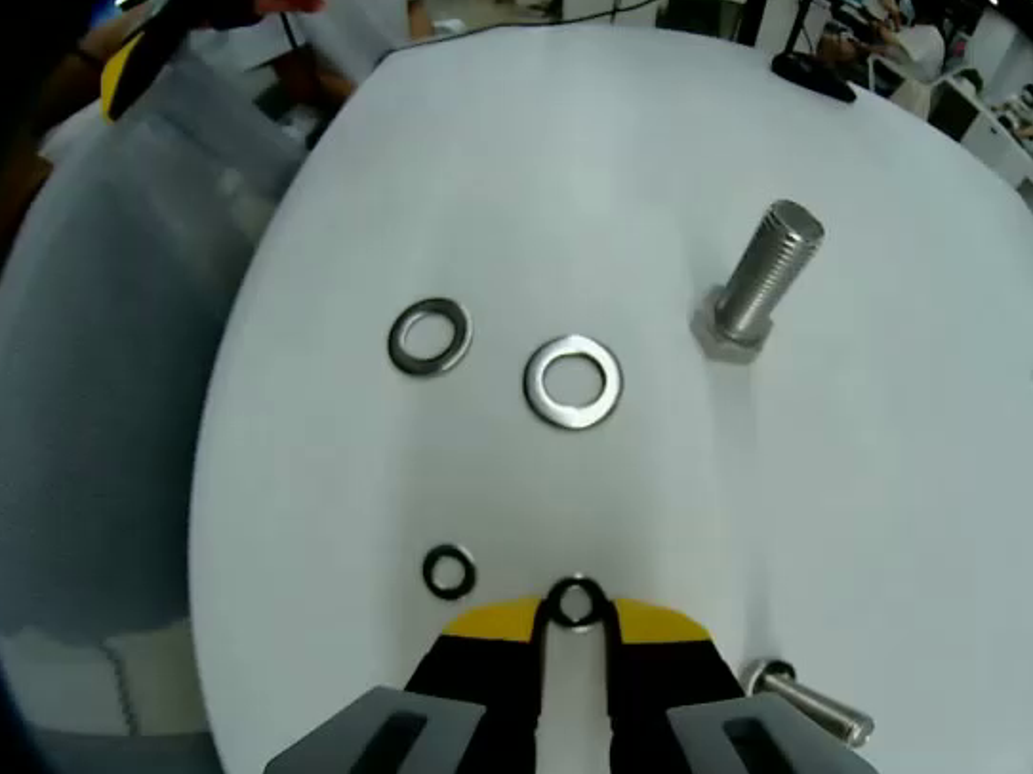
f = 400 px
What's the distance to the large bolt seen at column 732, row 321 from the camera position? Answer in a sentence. I'd say 5 inches.
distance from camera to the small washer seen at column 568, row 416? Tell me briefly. About 6 inches.
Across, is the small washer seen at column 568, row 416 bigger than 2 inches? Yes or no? no
